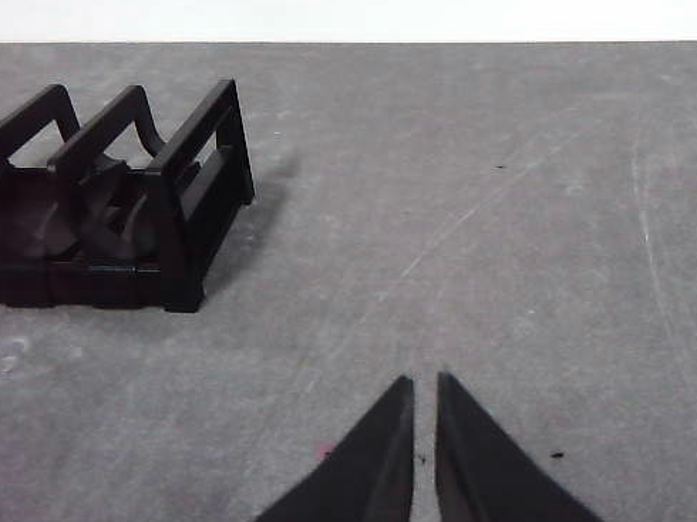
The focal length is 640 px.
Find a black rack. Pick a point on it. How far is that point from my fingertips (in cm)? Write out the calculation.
Where the fingertips would meet: at (427, 396), depth ~ 12.3 cm
Black rack: at (90, 229), depth ~ 31.2 cm
Forward = object depth - fingertip depth = 31.2 - 12.3 = 18.9 cm
Right of the fingertips ~ -16.2 cm
Down from the fingertips ~ -3.6 cm
Distance = sqrt(forward**2 + right**2 + down**2) = sqrt(18.9**2 + (-16.2)**2 + (-3.6)**2) = 25.2 cm
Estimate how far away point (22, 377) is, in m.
0.283
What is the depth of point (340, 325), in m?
0.314
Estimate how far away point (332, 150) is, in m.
0.473
